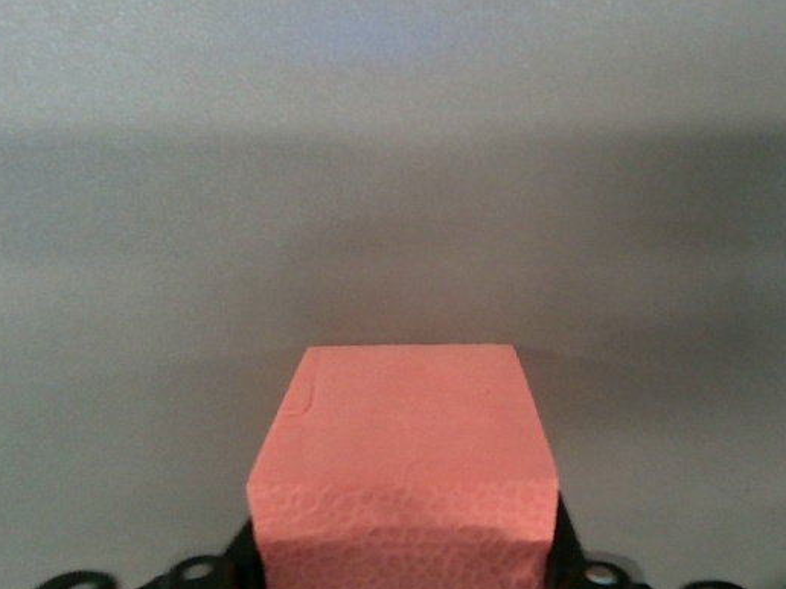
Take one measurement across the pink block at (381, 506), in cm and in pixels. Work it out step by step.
Physical size: about 5.8 cm
Edge pixels: (250, 506), (555, 506)
Size in pixels = 555 - 250 = 305 px
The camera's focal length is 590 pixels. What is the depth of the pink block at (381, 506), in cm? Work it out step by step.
Distance from the camera = focal length * physical size / size in pixels = 590 * 5.8 / 305 = 11.2 cm
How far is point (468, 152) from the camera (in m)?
0.144
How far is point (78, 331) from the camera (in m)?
0.160
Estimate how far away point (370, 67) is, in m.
0.136
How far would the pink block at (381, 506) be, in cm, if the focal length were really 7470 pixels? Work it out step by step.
Distance from the camera = focal length * physical size / size in pixels = 7470 * 5.8 / 305 = 142.1 cm
